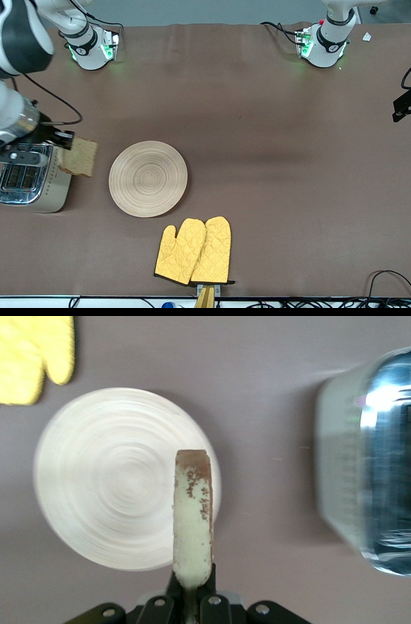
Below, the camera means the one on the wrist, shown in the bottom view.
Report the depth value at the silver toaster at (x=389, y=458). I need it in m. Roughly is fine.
0.29 metres, roughly.

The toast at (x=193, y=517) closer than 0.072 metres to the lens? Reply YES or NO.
NO.

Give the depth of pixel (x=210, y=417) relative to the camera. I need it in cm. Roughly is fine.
I'd estimate 48 centimetres.

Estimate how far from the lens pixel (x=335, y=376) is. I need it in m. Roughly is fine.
It's 0.44 metres away.

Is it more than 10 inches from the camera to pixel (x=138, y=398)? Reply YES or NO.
YES.

